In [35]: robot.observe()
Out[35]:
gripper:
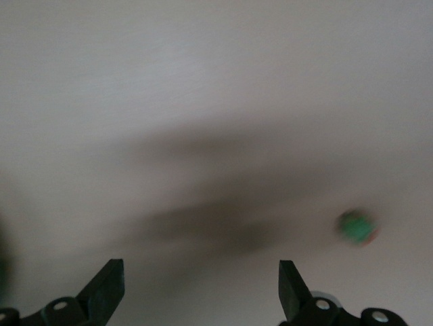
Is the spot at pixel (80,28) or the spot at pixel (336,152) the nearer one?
spot at pixel (80,28)
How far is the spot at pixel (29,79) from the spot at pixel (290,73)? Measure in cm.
21.1
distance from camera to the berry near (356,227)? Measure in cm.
25.2
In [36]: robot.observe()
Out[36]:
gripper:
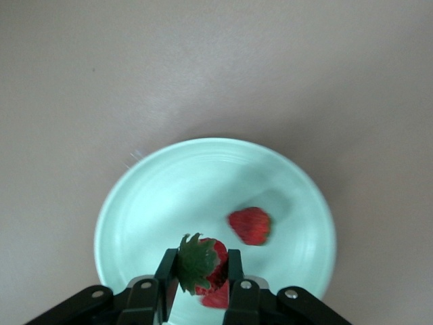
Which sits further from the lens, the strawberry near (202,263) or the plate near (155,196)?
plate
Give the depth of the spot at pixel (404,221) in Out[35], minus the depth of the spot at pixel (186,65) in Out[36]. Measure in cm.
6.3
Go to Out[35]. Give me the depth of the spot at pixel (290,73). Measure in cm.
22.7
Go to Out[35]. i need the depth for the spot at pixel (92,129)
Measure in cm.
21.6
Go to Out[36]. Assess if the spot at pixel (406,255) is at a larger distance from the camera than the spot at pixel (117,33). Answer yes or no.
Yes
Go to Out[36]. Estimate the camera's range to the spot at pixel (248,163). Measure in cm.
21.4
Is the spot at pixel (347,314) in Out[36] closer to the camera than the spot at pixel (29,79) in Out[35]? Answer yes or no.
No
